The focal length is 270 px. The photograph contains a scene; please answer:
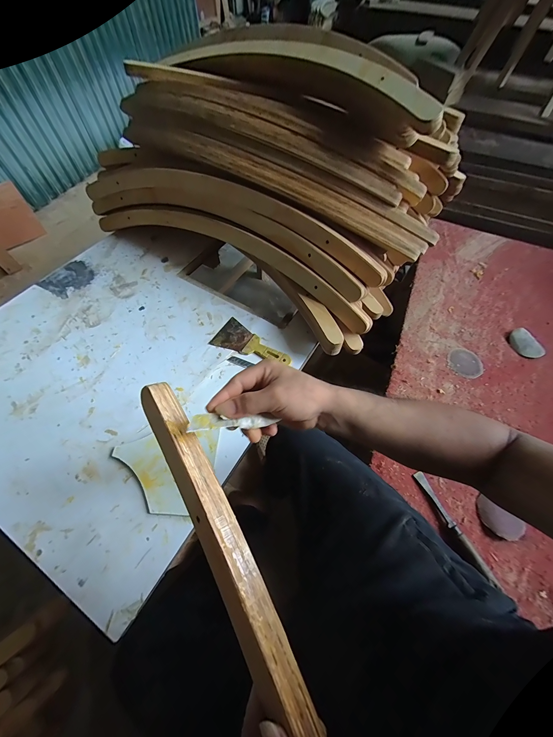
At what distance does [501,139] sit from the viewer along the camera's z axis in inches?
55.71

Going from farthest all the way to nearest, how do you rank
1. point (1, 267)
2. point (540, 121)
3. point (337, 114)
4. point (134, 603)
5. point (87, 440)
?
point (1, 267)
point (540, 121)
point (337, 114)
point (87, 440)
point (134, 603)

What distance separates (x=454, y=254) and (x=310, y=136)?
0.723 m

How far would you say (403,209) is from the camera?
2.203 feet

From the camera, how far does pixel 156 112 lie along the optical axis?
2.247 feet

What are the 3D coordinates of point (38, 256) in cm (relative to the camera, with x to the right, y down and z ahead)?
(-178.0, -83.8, 202.6)

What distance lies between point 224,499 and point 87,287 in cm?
78.4

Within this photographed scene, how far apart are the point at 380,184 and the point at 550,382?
70.4 cm

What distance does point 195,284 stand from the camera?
775mm

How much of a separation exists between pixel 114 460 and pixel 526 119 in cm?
247.1

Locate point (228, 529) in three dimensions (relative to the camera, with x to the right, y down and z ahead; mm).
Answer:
(-44, 146, 245)

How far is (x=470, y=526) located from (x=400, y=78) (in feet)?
2.923

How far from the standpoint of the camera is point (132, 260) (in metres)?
0.817

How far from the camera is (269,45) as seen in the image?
660mm

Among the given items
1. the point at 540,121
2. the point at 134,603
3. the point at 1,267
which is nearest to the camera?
the point at 134,603

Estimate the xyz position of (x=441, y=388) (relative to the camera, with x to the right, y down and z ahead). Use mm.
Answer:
(434, 54, 712)

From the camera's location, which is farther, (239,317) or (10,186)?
(10,186)

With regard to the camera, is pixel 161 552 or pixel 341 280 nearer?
pixel 161 552

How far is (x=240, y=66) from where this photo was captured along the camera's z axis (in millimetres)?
734

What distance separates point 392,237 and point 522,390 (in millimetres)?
551

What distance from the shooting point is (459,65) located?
1.557 meters

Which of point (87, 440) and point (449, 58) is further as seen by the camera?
point (449, 58)

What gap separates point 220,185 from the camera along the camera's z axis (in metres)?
0.620
